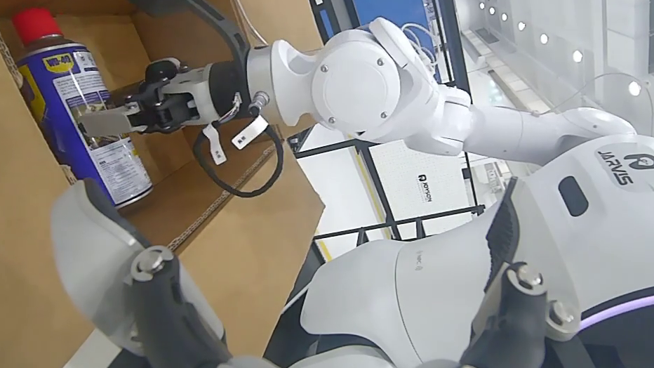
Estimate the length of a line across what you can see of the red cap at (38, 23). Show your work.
Physical size ≈ 3.5 cm
Endpoints: (17, 30), (54, 18)
Apparent size = √((54 − 17)² + (30 − 18)²) = 39 px
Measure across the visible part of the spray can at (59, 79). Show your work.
Physical size ≈ 19.7 cm
Endpoints: (27, 10), (119, 206)
Apparent size = √((119 − 27)² + (206 − 10)²) = 217 px
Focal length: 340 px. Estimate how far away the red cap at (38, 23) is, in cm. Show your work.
Distance from the camera = focal length × physical size / apparent size = 340 × 3.5 / 39 = 30.5 cm
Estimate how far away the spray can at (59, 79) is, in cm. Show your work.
Distance from the camera = focal length × physical size / apparent size = 340 × 19.7 / 217 = 30.9 cm
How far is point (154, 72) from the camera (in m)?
0.36
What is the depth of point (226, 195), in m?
0.34
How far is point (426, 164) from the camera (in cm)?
355.8
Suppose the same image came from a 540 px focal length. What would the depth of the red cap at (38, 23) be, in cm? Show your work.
Distance from the camera = focal length × physical size / apparent size = 540 × 3.5 / 39 = 48.5 cm
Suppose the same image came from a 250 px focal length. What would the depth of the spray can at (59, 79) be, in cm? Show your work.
Distance from the camera = focal length × physical size / apparent size = 250 × 19.7 / 217 = 22.7 cm
